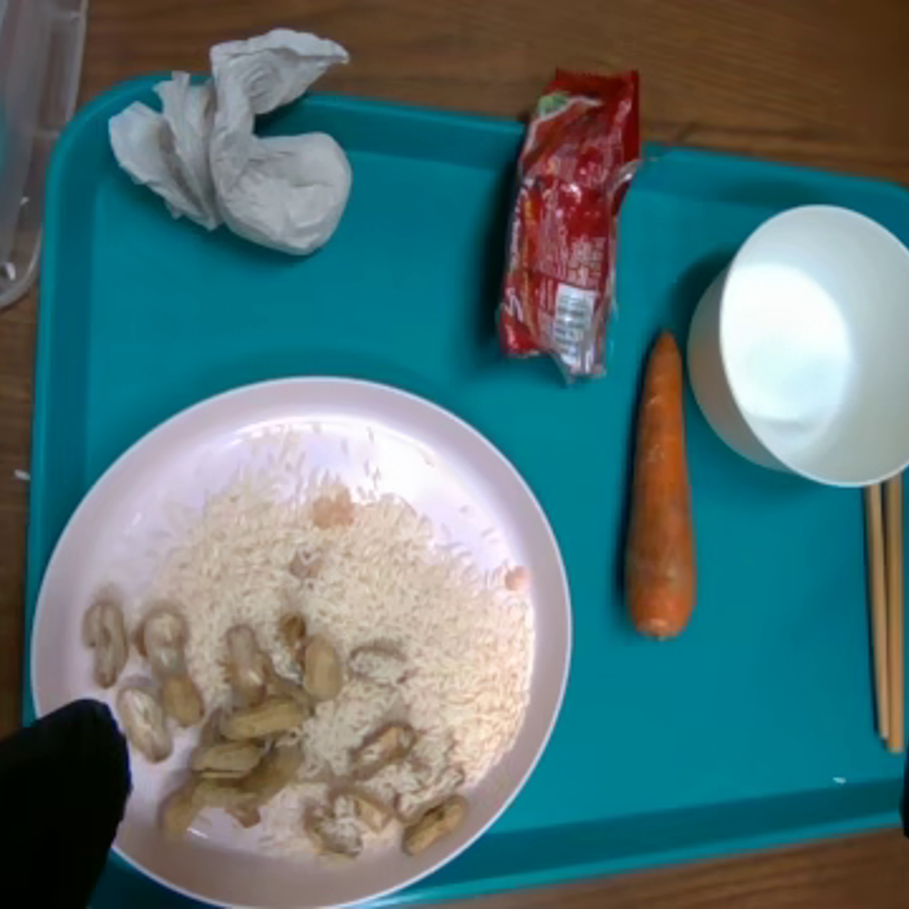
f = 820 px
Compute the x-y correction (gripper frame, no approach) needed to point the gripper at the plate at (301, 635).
Left by 0.077 m and down by 0.114 m
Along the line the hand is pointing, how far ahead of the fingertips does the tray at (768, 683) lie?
0.218 m
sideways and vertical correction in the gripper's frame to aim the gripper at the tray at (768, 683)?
Right by 0.114 m and down by 0.183 m
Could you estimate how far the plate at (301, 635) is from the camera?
0.293 m
